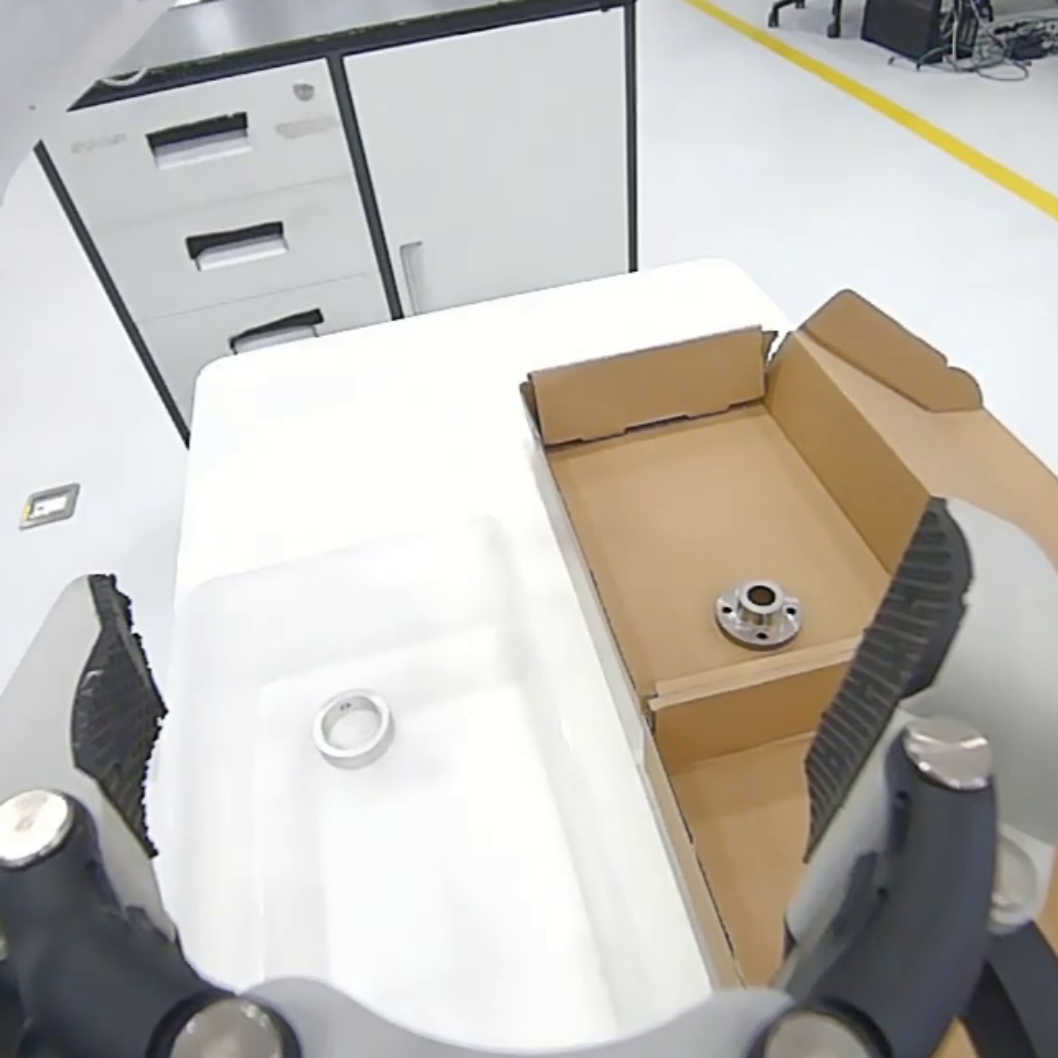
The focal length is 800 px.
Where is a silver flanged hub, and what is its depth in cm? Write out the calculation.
Pixel: (759, 616)
Opposite edges: (716, 613), (800, 613)
Apparent size = 800 − 716 = 84 px
Real size ≈ 5.6 cm
Depth = focal length × real size / apparent size = 800 × 5.6 / 84 = 53.3 cm
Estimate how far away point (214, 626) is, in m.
0.574
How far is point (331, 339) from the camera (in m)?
0.843
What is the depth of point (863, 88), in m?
2.975
